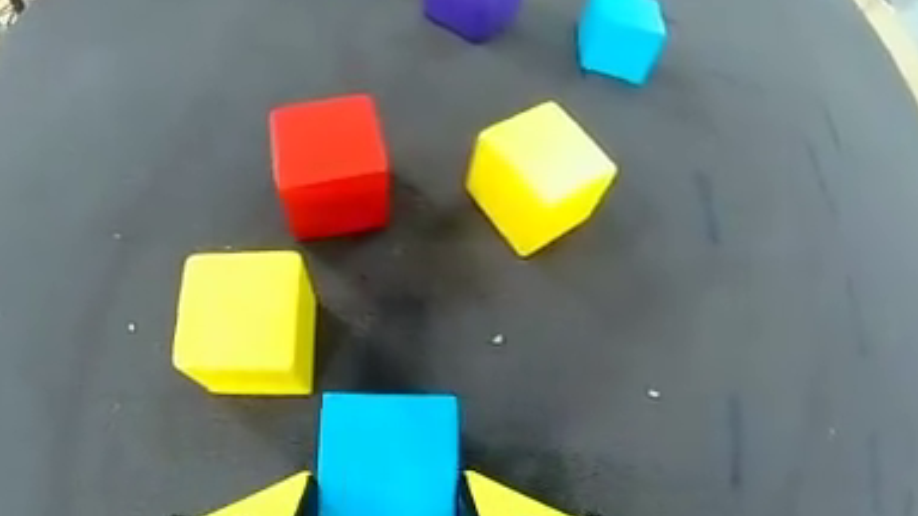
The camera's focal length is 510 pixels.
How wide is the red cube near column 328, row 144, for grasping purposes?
approximately 31 mm
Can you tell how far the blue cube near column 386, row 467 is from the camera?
approximately 100 mm
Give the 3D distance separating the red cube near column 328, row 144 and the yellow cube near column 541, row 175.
approximately 59 mm
